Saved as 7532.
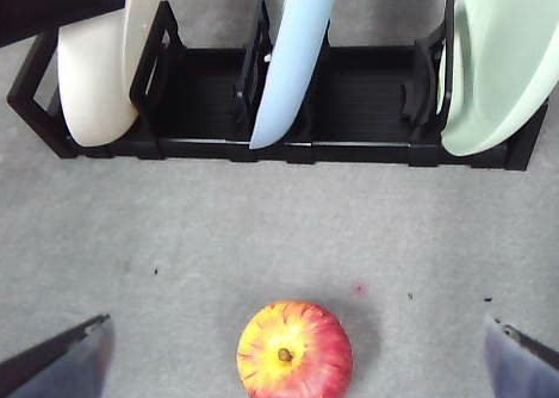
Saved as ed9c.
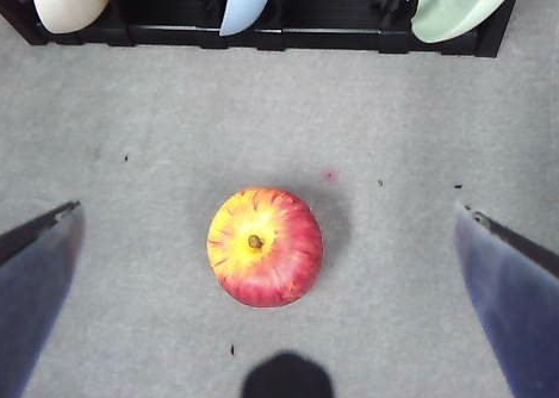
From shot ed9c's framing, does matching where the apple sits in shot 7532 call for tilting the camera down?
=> no
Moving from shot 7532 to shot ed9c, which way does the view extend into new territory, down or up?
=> down
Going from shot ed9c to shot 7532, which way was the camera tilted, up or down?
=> up
